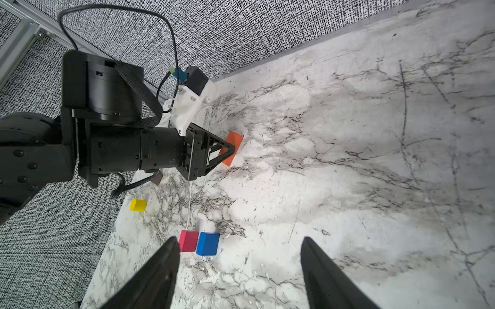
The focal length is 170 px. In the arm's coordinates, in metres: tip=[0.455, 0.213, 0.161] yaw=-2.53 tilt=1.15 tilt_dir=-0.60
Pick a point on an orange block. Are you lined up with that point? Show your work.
Orange block: at (234, 138)
Spot straight below the gripper: (319, 254)
Gap right in the image ≈ -0.113 m
Gap up in the image ≈ 0.188 m
Image right, in the arm's axes = (cos(yaw), sin(yaw)) = (cos(-2.53), sin(-2.53)) = (-0.819, -0.574)
Image up, in the arm's axes = (-sin(yaw), cos(yaw)) = (0.574, -0.819)
Move = gap right · image right + gap up · image up = -0.113 · (-0.819, -0.574) + 0.188 · (0.574, -0.819) = (0.200, -0.089) m
Target = tip + move = (0.455, 0.213) + (0.200, -0.089) = (0.655, 0.124) m
Length of the move = √(0.200² + (-0.089)²) = 0.219 m
Lined up (within 0.02 m)? 0.219 ≥ 0.02, so no
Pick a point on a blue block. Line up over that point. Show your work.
Blue block: at (208, 238)
Spot straight below the gripper: (319, 254)
Gap right in the image ≈ -0.158 m
Gap up in the image ≈ 0.024 m
Image right, in the arm's axes = (cos(yaw), sin(yaw)) = (cos(-2.53), sin(-2.53)) = (-0.819, -0.574)
Image up, in the arm's axes = (-sin(yaw), cos(yaw)) = (0.574, -0.819)
Move = gap right · image right + gap up · image up = -0.158 · (-0.819, -0.574) + 0.024 · (0.574, -0.819) = (0.143, 0.071) m
Target = tip + move = (0.455, 0.213) + (0.143, 0.071) = (0.598, 0.284) m
Length of the move = √(0.143² + 0.071²) = 0.160 m
Lined up before the move (within 0.02 m)? 0.160 ≥ 0.02, so no
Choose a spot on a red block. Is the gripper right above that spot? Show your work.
Red block: at (188, 240)
Spot straight below the gripper: (319, 254)
Gap right in the image ≈ -0.211 m
Gap up in the image ≈ 0.025 m
Image right, in the arm's axes = (cos(yaw), sin(yaw)) = (cos(-2.53), sin(-2.53)) = (-0.819, -0.574)
Image up, in the arm's axes = (-sin(yaw), cos(yaw)) = (0.574, -0.819)
Move = gap right · image right + gap up · image up = -0.211 · (-0.819, -0.574) + 0.025 · (0.574, -0.819) = (0.187, 0.101) m
Target = tip + move = (0.455, 0.213) + (0.187, 0.101) = (0.642, 0.314) m
Length of the move = √(0.187² + 0.101²) = 0.213 m
Lined up (within 0.02 m)? 0.213 ≥ 0.02, so no
